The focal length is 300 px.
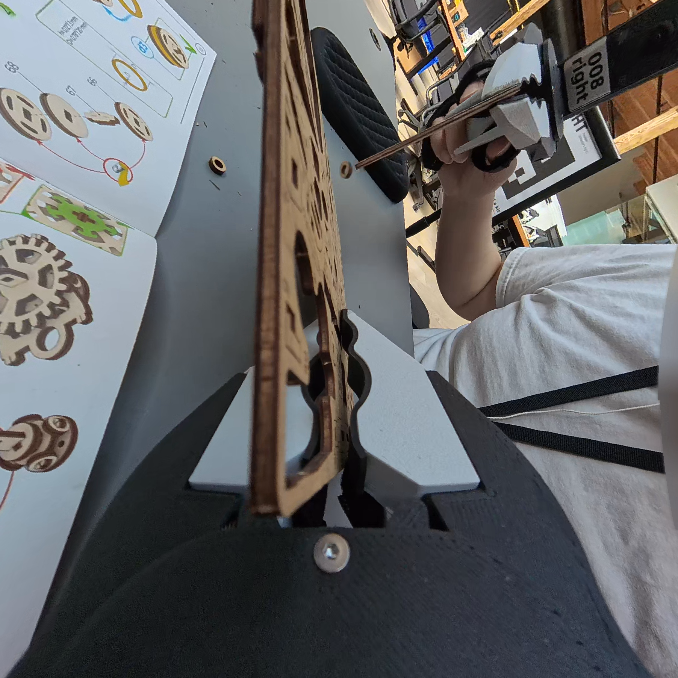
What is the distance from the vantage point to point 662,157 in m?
4.889

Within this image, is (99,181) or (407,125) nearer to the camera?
(99,181)

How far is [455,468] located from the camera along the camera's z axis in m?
0.067

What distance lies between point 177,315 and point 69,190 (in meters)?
0.057

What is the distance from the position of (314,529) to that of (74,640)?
3.5 cm

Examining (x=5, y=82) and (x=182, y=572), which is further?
(x=5, y=82)

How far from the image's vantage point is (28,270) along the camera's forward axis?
8.5 centimetres

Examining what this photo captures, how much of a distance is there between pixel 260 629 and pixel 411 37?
4130mm

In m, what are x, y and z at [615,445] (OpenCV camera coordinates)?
(0.223, 0.086, 0.242)

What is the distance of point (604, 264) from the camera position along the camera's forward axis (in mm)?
343

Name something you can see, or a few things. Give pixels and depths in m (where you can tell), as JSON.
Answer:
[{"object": "laser-cut wooden sheet", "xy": [292, 215], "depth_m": 0.055}, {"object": "open instruction booklet", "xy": [58, 177], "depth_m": 0.111}, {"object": "small wooden ring", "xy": [345, 170]}, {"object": "stick", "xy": [429, 130], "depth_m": 0.188}]

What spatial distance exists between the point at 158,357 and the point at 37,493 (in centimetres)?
5.4

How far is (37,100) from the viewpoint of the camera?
0.362 ft

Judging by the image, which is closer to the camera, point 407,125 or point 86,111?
point 86,111

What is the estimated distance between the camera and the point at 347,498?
0.580 ft

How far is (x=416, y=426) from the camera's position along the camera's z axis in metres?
0.077

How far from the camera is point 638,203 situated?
194.34 inches

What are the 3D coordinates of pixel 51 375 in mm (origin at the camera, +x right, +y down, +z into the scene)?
(-79, 10, 84)
